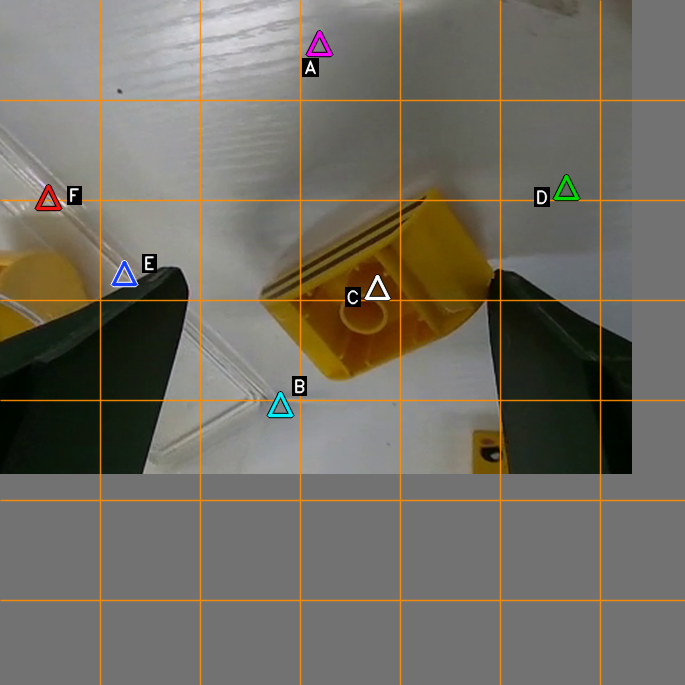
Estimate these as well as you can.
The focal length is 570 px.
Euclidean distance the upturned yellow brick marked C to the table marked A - 2.6 inches
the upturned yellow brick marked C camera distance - 5.9 inches
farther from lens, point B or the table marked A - Point B
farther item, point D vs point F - Point F
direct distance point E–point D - 5.6 inches
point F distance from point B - 4.2 inches
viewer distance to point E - 7.7 inches
